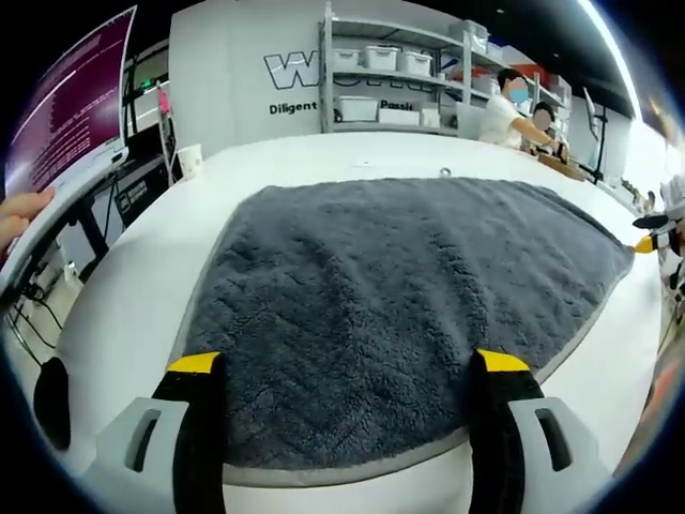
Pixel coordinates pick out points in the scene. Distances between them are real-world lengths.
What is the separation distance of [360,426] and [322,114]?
2691mm

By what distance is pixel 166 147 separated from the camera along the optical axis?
1.615m

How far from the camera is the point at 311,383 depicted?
0.333 feet

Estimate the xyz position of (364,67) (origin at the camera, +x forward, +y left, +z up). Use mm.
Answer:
(1623, -168, 1816)

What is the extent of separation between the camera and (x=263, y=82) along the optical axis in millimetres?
1823

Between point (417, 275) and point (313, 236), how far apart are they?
0.100 meters

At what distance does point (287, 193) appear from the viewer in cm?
28.8

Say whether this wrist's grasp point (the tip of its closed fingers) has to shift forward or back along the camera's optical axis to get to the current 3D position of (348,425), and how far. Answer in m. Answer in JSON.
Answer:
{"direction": "back", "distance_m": 0.040}

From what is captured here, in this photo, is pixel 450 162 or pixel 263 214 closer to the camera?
pixel 263 214

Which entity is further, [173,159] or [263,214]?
[173,159]

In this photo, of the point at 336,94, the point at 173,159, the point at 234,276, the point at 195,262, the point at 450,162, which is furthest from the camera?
the point at 336,94

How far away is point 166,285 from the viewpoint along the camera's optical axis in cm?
16.2

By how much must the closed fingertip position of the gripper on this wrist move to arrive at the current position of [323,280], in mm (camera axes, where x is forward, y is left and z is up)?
(37, 14, 34)

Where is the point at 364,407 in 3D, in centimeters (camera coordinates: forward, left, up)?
(9.2, -0.8, -7.3)

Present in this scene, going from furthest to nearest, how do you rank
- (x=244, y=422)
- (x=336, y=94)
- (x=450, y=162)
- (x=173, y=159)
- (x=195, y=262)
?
(x=336, y=94) > (x=173, y=159) > (x=450, y=162) > (x=195, y=262) > (x=244, y=422)

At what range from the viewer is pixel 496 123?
1029 mm

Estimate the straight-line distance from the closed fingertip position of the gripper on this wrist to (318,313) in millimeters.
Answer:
26

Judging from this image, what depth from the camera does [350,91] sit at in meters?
2.120

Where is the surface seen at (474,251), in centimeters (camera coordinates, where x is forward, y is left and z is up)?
(18.8, -11.9, 0.5)

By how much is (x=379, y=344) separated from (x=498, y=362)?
2.62 inches

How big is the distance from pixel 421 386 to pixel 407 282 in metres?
0.077

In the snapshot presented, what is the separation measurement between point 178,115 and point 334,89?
178.1 centimetres

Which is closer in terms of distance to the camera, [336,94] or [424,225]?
[424,225]

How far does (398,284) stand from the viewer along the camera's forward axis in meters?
0.157

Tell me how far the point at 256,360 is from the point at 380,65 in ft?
7.613

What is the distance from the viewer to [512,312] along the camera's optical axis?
0.131m

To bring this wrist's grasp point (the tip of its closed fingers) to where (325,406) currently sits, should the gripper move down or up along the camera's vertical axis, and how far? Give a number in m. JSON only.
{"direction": "down", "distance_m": 0.022}
